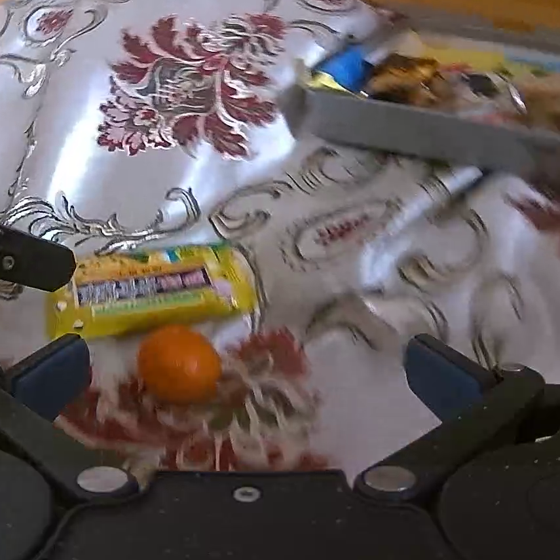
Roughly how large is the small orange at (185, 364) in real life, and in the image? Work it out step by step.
Actual size ≈ 3.8 cm
Edges: (137, 364), (221, 364)
Size in the image = 221 − 137 = 84 px
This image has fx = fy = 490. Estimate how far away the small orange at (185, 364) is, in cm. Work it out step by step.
Distance from the camera = focal length × actual size ÷ size in the image = 490 × 3.8 ÷ 84 = 22.2 cm
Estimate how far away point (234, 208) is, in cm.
32.0
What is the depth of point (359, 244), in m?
0.250
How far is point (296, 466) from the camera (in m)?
0.179
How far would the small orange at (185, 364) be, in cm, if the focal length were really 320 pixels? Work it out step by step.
Distance from the camera = focal length × actual size ÷ size in the image = 320 × 3.8 ÷ 84 = 14.5 cm
